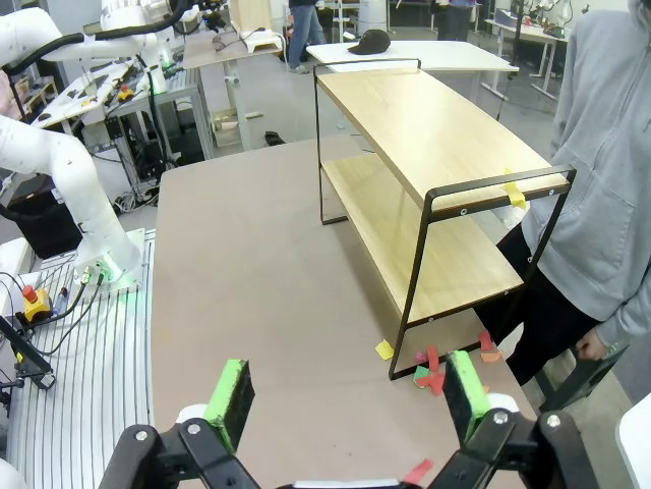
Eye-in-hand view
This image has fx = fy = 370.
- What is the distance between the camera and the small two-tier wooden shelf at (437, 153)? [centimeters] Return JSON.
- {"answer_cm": 39.8}
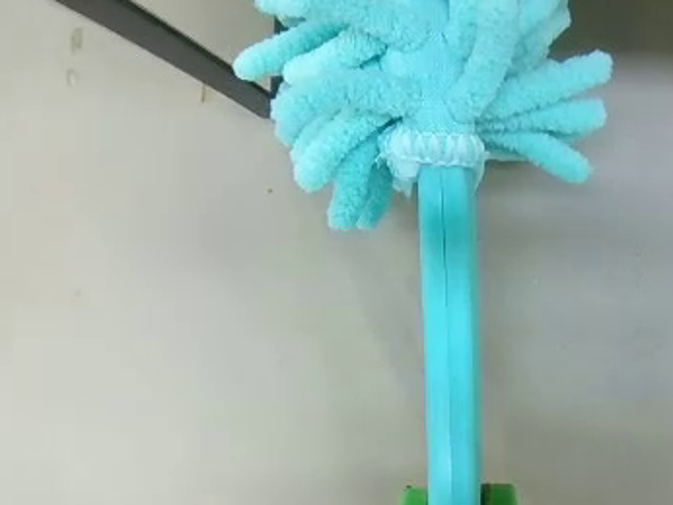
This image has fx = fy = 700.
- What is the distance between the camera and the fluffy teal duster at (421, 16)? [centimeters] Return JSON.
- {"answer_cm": 12.0}
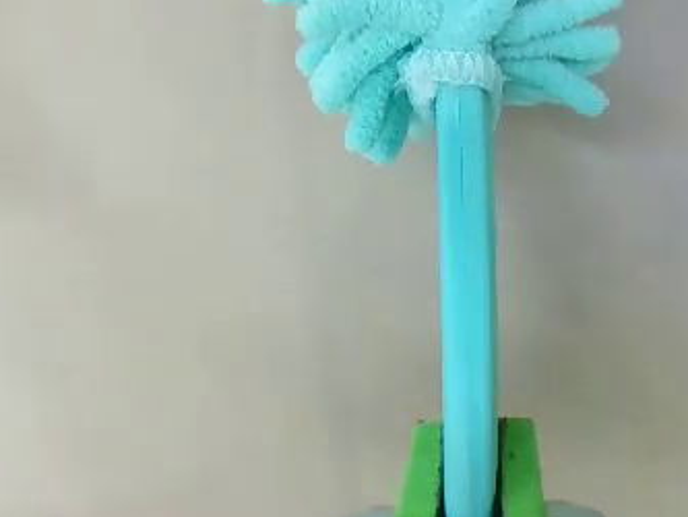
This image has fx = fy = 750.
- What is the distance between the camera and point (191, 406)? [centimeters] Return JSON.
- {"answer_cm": 32.1}
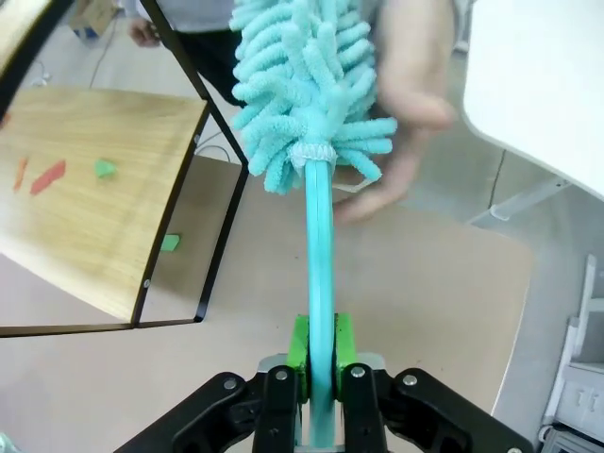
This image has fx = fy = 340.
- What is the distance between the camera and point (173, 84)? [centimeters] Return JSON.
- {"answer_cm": 147.6}
